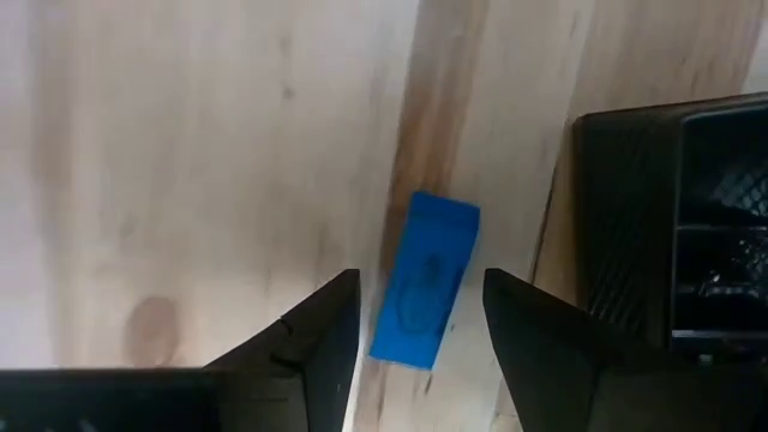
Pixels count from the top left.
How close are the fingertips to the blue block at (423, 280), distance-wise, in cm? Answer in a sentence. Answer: The straight-line distance between the gripper tips and the blue block at (423, 280) is 0.4 cm.
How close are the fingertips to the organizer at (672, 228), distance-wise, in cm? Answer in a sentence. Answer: The straight-line distance between the gripper tips and the organizer at (672, 228) is 5.9 cm.
